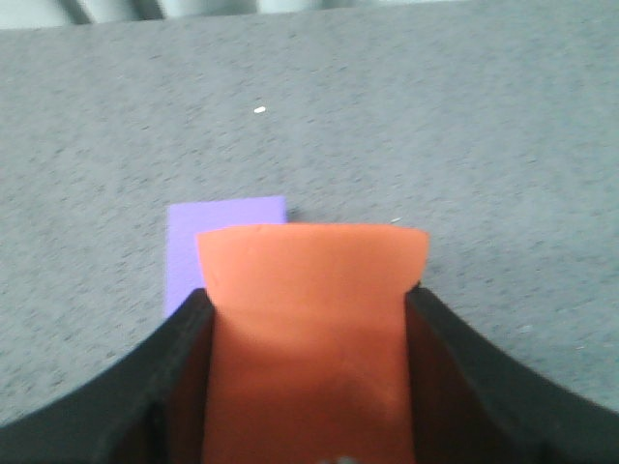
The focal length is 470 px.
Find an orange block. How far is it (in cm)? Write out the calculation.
Location: (308, 382)
Endpoints: (213, 344), (405, 344)
Size in pixels = 405 - 213 = 192 px
Real size ≈ 4.3 cm
Depth = focal length × real size / size in pixels = 470 × 4.3 / 192 = 10.5 cm
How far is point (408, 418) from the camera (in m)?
0.104
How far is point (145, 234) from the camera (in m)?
0.309
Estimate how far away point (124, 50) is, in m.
0.385
